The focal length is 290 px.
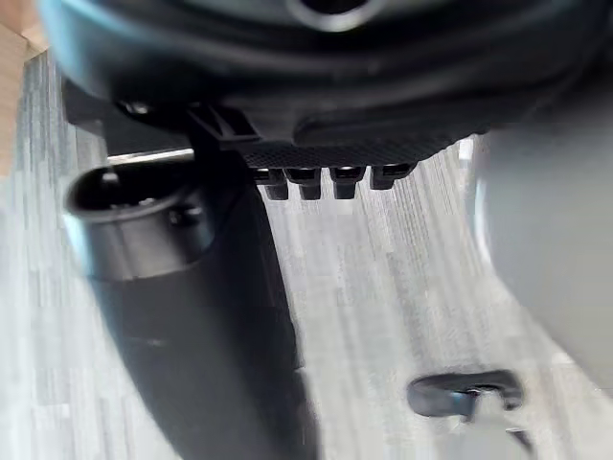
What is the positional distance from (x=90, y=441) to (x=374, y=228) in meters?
0.904

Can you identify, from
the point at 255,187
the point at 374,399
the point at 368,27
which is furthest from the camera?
the point at 374,399

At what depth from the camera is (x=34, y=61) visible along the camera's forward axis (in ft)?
3.012

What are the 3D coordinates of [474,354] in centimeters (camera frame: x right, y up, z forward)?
(29.6, -22.1, 52.7)

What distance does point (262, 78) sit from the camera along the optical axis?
4.9 centimetres

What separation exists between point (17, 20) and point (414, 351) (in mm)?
1449

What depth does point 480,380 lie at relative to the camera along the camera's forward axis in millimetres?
500

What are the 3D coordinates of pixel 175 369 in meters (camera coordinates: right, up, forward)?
(-0.029, -0.029, 0.062)

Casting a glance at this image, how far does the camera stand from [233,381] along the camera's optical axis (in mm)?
68

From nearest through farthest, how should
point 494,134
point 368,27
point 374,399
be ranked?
point 368,27
point 494,134
point 374,399

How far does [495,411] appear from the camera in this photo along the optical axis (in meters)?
0.476

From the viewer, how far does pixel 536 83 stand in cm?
5.3

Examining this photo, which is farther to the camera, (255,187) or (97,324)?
(97,324)

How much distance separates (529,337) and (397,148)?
1.972 feet

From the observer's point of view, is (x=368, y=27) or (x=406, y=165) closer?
(x=368, y=27)

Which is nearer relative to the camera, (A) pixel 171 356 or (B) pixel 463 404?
(A) pixel 171 356

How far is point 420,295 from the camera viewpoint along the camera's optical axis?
0.563m

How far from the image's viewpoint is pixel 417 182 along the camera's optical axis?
0.589m

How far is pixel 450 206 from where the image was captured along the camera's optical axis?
0.567 metres

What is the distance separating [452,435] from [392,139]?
2.108ft

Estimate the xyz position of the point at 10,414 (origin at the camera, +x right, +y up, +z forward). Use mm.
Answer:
(-915, -550, 835)

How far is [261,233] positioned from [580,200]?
0.303ft

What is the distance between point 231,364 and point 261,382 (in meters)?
0.013
